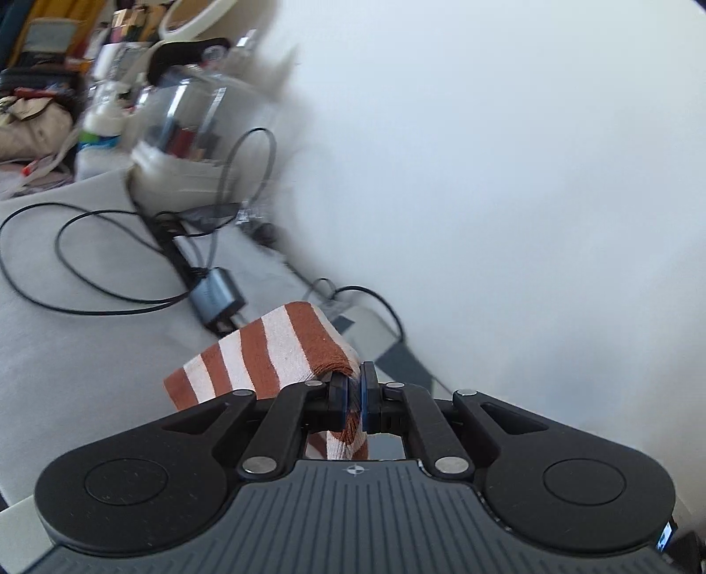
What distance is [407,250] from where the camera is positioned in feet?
1.61

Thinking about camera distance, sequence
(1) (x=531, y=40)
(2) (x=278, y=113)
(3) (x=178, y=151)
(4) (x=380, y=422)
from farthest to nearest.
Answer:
(2) (x=278, y=113)
(3) (x=178, y=151)
(1) (x=531, y=40)
(4) (x=380, y=422)

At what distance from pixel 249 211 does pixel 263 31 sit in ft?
1.33

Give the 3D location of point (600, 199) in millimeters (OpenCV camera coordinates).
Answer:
(337, -125, 347)

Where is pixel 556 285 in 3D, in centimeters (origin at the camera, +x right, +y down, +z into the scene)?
(28.4, -0.7, 40.4)

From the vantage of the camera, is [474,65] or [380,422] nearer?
[380,422]

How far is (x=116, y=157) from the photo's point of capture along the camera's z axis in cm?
42.5

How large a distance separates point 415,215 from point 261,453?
0.45 m

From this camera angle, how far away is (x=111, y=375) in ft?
0.70

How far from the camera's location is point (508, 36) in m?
0.34

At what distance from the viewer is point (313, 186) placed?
20.96 inches

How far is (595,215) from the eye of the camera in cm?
35.6

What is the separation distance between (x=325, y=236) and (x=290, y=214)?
80 millimetres

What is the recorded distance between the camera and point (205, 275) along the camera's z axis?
38.6cm

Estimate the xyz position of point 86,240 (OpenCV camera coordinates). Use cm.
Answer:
(-31.9, -6.0, 29.2)

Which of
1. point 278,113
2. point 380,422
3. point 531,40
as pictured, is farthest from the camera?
point 278,113

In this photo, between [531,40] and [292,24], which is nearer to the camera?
[531,40]

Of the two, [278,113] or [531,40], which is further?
[278,113]

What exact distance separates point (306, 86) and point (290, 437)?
1.905 ft

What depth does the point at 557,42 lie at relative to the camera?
0.31 m

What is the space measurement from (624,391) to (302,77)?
0.76m

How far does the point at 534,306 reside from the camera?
1.394ft

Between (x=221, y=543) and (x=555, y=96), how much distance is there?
1.728 ft
